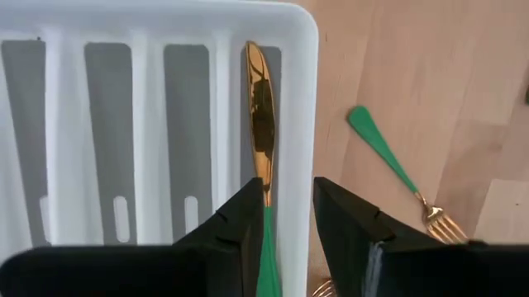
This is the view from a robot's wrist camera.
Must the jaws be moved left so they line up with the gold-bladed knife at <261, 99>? yes
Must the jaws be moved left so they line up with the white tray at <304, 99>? no
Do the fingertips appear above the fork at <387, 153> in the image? no
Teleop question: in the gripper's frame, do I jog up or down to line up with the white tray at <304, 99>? up
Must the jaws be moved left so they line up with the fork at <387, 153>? no
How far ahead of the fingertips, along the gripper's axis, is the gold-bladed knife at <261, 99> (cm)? 12.2 cm
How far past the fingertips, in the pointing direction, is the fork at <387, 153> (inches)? 4.9 in
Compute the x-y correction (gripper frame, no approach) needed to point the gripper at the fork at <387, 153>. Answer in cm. 9.8 cm to the right / 3.1 cm down
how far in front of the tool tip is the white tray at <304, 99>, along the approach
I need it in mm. 86 mm
